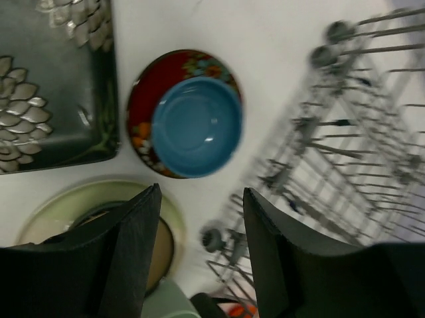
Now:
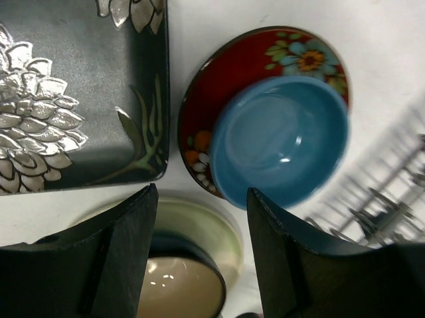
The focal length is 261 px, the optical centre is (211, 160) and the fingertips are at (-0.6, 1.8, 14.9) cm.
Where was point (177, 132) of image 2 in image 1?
[125, 122]
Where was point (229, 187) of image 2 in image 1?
[175, 165]
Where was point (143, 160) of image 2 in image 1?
[100, 144]
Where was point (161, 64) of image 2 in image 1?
[111, 73]
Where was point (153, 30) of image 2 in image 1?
[105, 49]
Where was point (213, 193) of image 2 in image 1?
[156, 170]
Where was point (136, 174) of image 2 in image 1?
[95, 155]
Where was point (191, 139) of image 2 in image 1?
[135, 129]
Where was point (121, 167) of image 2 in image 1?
[83, 150]
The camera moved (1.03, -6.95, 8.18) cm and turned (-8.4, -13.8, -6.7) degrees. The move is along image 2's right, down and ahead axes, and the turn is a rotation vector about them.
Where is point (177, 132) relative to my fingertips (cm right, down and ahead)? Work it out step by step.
Same point in image 1: (125, 122)
Lens distortion: small
Without the rotation = (125, 122) rotated by (8.4, 13.8, 6.7) degrees = (196, 78)
Shift in y = 78 - 132 = -54 px
Pixels from centre = 78 - 160 = -82 px
Depth = (focal length · move down - pixels from centre · move ahead) / shift = (261 · (-6.95) - (-82) · 8.18) / (-54) = (-1813.95 - (-670.76)) / (-54) = -1143.19 / (-54) = 21.2 cm
Right of the camera = (x - centre x) · depth / focal length = (177 - 211) · 21.2 / 261 = -2.8 cm
Down from the camera = (y - centre y) · depth / focal length = (132 - 160) · 21.2 / 261 = -2.3 cm
From the fingertips = (right, down, depth) - fingertips = (-2.8, -2.3, 21.2) - (-0.6, 1.8, 14.9) = (-2.2, -4.1, 6.3) cm
Would the fingertips close on that exact spot? no
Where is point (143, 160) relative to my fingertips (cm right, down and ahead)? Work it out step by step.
Same point in image 1: (100, 144)
Lens distortion: small
Without the rotation = (100, 144) rotated by (8.4, 13.8, 6.7) degrees = (172, 98)
Shift in y = 98 - 160 = -62 px
Pixels from centre = 98 - 160 = -62 px
Depth = (focal length · move down - pixels from centre · move ahead) / shift = (261 · (-6.95) - (-62) · 8.18) / (-62) = (-1813.95 - (-507.16)) / (-62) = -1306.79 / (-62) = 21.1 cm
Right of the camera = (x - centre x) · depth / focal length = (143 - 211) · 21.1 / 261 = -5.5 cm
Down from the camera = (y - centre y) · depth / focal length = (160 - 160) · 21.1 / 261 = 0.0 cm
From the fingertips = (right, down, depth) - fingertips = (-5.5, 0.0, 21.1) - (-0.6, 1.8, 14.9) = (-4.9, -1.8, 6.2) cm
Would the fingertips close on that exact spot? no
